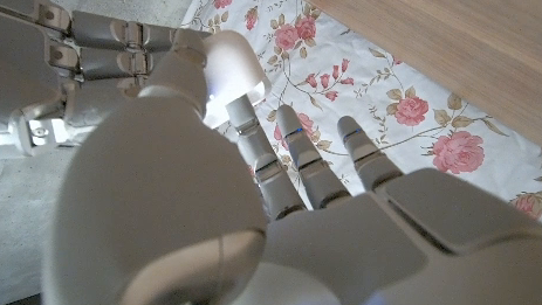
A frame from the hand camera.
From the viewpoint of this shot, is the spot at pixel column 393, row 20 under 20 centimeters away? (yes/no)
no
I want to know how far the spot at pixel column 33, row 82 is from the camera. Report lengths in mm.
around 135 millimeters
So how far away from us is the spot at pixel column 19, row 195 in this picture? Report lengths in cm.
around 83.3 centimeters
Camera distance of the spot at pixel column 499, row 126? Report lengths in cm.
around 38.3 centimeters
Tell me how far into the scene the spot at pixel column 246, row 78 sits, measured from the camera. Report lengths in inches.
around 5.3 inches
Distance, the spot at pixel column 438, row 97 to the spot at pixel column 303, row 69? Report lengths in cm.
around 24.7 centimeters
